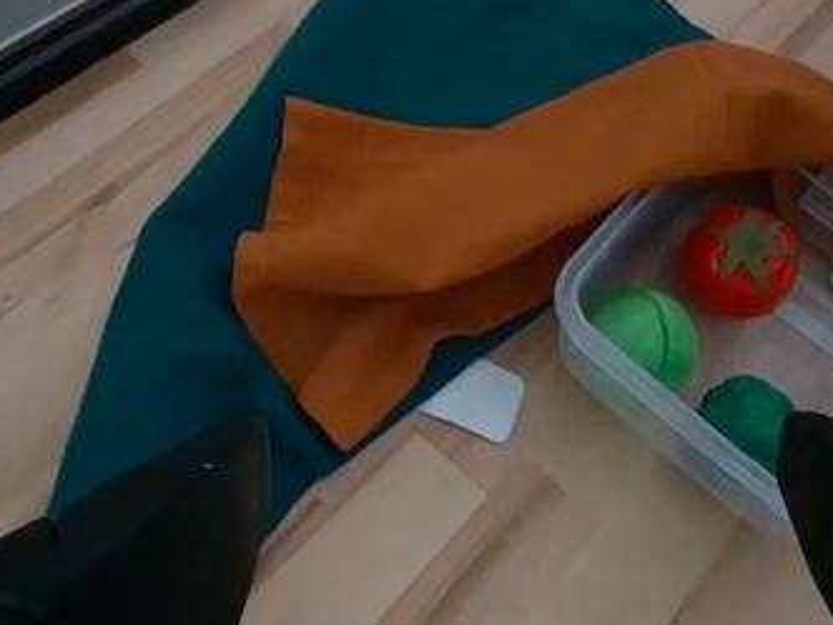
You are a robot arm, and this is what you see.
### If every pixel's y were replaced by height minus y, which side would the red tomato at pixel (743, 257) land on, left or right?
1) left 2) right
2

### Sorting the red tomato at pixel (743, 257) and the small white card at pixel (475, 400) by pixel x in ascending order, which comes first, the small white card at pixel (475, 400) or the red tomato at pixel (743, 257)?
1) the red tomato 2) the small white card
2

